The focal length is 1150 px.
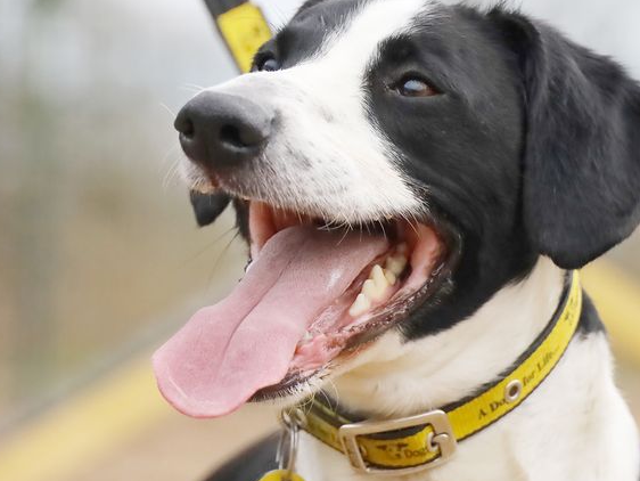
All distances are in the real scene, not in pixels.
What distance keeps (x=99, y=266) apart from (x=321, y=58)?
13.9 ft

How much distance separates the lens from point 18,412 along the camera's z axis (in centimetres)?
601

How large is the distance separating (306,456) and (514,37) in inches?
34.3

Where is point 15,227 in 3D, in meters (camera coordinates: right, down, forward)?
(-1.58, -0.07, 5.95)

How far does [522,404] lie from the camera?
1949 millimetres

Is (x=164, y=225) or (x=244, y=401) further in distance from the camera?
(x=164, y=225)

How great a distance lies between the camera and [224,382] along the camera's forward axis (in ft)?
5.90

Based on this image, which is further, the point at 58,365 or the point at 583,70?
the point at 58,365

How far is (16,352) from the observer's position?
6.08 metres

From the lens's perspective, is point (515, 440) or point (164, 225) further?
point (164, 225)

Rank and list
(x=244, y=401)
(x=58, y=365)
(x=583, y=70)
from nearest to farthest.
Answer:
(x=244, y=401) < (x=583, y=70) < (x=58, y=365)

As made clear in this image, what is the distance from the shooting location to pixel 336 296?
1926 mm

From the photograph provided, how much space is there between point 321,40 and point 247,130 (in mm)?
467

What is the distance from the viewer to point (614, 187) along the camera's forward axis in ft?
6.49

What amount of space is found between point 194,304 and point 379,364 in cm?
434

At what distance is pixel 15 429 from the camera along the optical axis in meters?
5.92

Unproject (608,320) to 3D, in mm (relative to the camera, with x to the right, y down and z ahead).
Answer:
(1536, 427, 6136)

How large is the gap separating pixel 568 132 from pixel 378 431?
0.61 m

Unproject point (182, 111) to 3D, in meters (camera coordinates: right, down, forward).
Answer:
(-0.21, -0.20, 1.78)

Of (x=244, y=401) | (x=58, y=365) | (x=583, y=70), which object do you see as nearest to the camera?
(x=244, y=401)

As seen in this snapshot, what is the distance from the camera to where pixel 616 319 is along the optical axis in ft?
20.0

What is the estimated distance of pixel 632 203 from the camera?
1.98m

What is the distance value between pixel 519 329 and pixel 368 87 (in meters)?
0.50
